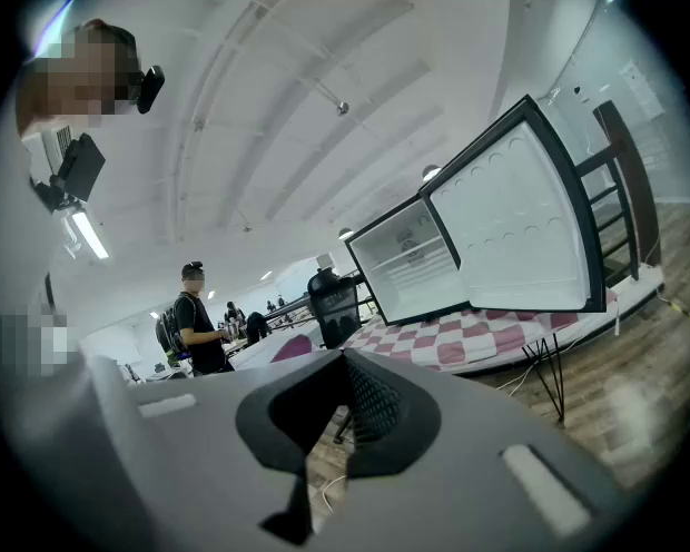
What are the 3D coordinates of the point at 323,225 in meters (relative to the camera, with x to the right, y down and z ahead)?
(-0.772, -1.796, 5.786)

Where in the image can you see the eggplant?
(292, 350)

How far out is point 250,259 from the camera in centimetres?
460.8

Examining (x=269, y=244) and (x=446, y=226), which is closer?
(x=446, y=226)

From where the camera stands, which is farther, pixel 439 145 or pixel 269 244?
pixel 269 244

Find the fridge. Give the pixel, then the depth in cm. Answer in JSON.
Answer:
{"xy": [407, 257], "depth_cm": 86.0}

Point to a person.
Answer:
[194,323]

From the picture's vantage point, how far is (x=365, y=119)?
249.2 centimetres

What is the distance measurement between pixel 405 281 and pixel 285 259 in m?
4.824

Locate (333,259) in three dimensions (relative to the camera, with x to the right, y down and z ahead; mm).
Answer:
(-385, -531, 5498)

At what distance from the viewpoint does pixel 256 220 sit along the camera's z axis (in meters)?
4.238

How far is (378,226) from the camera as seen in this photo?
0.686 metres

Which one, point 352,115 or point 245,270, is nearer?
point 352,115

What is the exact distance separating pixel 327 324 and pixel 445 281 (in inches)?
40.63

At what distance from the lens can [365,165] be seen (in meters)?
3.857

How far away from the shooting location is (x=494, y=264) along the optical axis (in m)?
0.379

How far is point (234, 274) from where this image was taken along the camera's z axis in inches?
172.84

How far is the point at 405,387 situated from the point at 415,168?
5136 millimetres

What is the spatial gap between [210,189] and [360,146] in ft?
11.064

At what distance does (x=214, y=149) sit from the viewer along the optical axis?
78.19 inches
